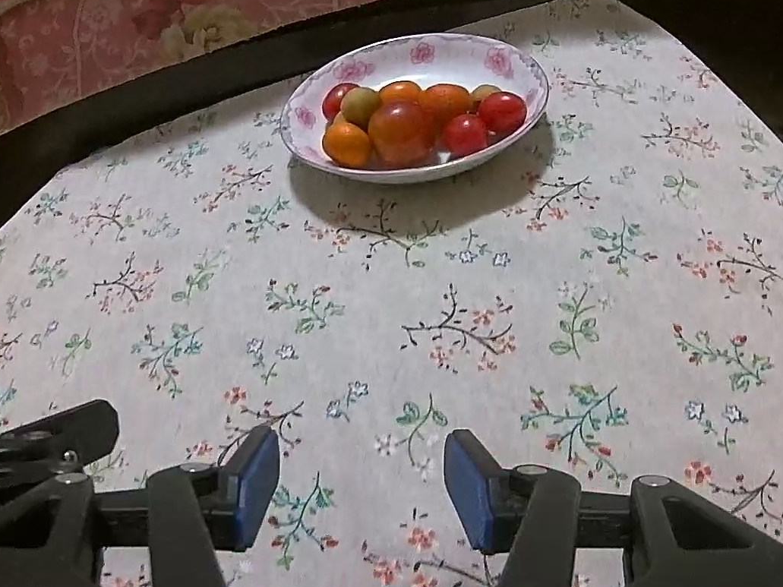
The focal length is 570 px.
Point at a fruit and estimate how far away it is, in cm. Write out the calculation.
Location: (344, 140)
Endpoints: (324, 134), (370, 156)
Size in pixels = sqrt((370 - 324)^2 + (156 - 134)^2) = 51 px
Physical size: about 3.2 cm
Depth = focal length * physical size / size in pixels = 570 * 3.2 / 51 = 35.8 cm
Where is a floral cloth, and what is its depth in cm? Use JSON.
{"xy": [643, 291], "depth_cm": 25.9}
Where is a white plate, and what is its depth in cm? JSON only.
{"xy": [428, 58], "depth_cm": 41.1}
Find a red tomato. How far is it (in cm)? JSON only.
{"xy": [466, 134], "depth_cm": 32.3}
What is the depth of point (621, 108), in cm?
35.4
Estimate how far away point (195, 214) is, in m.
0.380
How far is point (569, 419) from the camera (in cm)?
23.0
